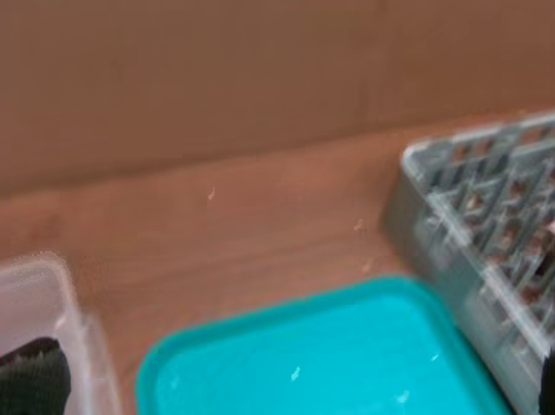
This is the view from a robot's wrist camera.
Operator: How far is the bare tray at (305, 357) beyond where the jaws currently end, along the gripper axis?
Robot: 0.284 meters
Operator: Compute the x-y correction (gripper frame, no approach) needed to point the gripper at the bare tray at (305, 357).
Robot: left: 0.002 meters / down: 0.280 meters
